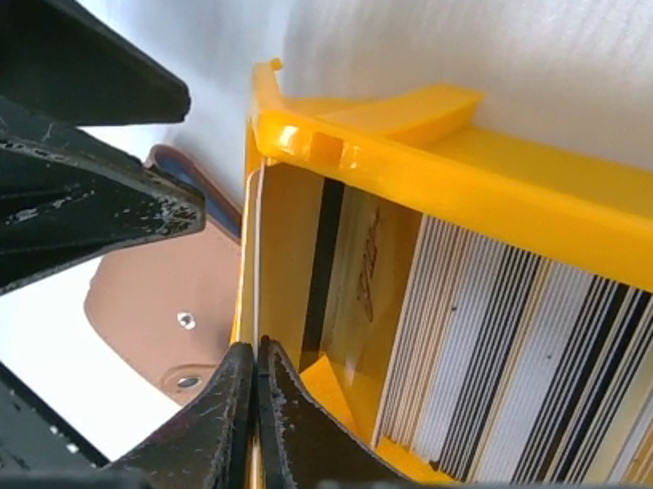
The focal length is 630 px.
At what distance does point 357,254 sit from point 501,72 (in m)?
0.07

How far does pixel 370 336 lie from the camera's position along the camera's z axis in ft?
0.65

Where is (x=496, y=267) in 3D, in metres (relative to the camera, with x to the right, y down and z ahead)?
(0.044, 0.006, 0.169)

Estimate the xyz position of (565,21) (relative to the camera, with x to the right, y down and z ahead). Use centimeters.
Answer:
(6.2, -5.8, 16.9)

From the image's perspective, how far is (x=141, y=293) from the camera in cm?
27.2

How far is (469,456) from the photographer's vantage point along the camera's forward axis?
0.18 m

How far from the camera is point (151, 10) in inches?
9.43

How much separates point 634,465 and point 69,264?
0.514ft

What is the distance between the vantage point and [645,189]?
0.15 m

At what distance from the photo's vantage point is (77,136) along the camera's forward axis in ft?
0.51

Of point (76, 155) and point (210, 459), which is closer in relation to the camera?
point (210, 459)

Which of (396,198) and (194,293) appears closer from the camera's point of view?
(396,198)

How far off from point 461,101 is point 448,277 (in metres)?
0.05

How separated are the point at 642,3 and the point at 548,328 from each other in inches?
3.24

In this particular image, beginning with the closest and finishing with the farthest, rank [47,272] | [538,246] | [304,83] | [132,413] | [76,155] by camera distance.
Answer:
[538,246]
[76,155]
[47,272]
[304,83]
[132,413]

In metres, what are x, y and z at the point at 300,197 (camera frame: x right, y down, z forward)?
(-0.007, -0.013, 0.171)

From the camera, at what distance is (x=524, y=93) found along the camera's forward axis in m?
0.18

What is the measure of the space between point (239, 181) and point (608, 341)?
5.63 inches

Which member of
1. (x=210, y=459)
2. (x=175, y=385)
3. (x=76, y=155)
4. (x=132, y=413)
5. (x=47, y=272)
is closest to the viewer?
(x=210, y=459)

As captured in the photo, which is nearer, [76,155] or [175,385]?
[76,155]

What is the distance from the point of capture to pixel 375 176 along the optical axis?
125mm

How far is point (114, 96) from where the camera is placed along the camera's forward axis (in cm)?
20.6

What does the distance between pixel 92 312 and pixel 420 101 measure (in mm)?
196
